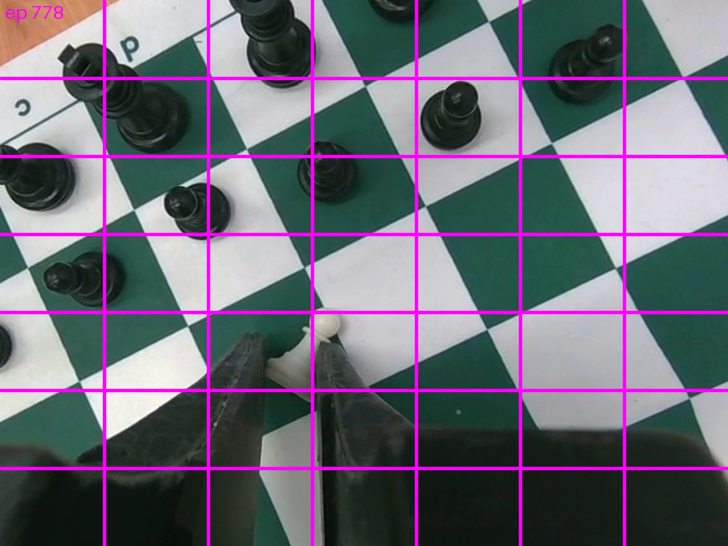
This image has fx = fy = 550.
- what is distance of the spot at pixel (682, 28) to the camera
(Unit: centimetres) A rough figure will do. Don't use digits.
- fifteen centimetres
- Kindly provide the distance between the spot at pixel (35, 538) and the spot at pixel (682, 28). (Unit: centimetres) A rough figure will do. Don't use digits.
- eighteen centimetres
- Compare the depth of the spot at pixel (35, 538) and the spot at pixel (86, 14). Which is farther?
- the spot at pixel (86, 14)
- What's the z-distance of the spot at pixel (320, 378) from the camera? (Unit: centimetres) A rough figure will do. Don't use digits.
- twelve centimetres
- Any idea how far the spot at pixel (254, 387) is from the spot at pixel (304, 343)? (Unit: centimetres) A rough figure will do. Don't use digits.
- four centimetres
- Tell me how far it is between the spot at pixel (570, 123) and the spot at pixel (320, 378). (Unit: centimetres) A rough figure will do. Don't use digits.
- nine centimetres
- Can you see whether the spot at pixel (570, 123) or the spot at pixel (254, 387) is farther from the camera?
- the spot at pixel (570, 123)
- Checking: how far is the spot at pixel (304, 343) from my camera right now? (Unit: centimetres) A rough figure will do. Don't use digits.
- fifteen centimetres
